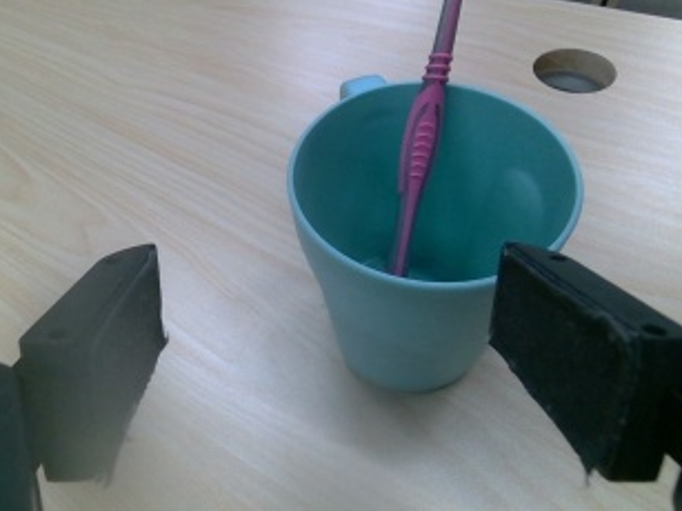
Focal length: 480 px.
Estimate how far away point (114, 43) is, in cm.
42.3
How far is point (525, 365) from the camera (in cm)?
8.8
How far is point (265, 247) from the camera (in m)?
0.27
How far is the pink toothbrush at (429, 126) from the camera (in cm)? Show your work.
Real size ≈ 1.3 cm
Opposite edges: (407, 121), (442, 129)
Size in the image = √((442 - 407)² + (129 - 121)²) = 36 px
Distance from the camera = focal length × real size / size in the image = 480 × 1.3 / 36 = 17.3 cm
